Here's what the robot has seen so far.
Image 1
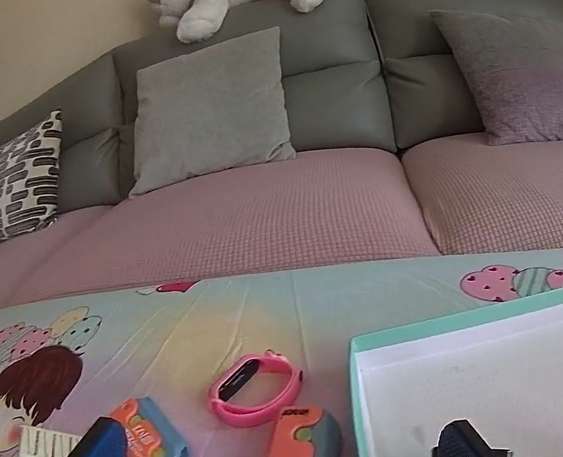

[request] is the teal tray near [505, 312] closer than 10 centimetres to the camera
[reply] nope
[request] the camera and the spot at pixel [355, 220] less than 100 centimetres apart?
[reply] yep
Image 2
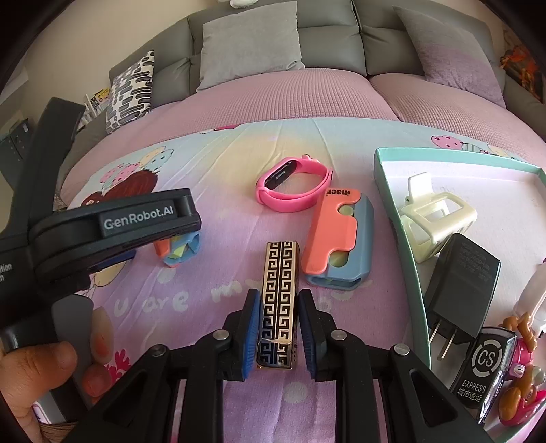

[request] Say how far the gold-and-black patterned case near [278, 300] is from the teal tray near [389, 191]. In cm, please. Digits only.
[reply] 9.7
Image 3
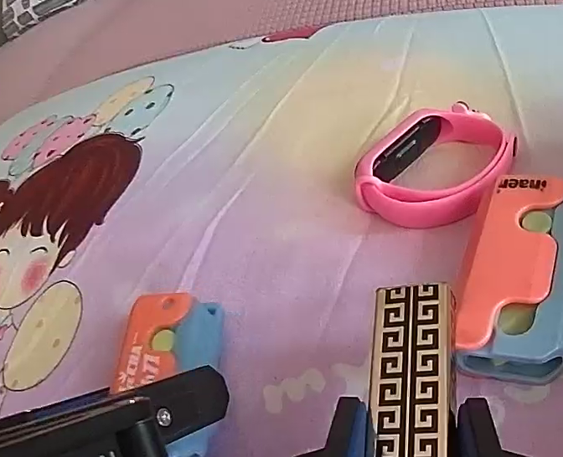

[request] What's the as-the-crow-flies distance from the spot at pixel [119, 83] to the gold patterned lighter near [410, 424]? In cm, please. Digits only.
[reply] 42.2
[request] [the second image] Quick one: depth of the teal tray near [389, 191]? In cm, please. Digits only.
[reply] 11.9
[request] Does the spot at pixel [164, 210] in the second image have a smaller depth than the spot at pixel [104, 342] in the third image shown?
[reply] yep
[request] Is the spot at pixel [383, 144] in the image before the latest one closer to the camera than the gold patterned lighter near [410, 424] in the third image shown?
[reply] nope
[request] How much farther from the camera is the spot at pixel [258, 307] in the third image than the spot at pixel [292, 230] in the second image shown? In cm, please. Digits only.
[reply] 4.4
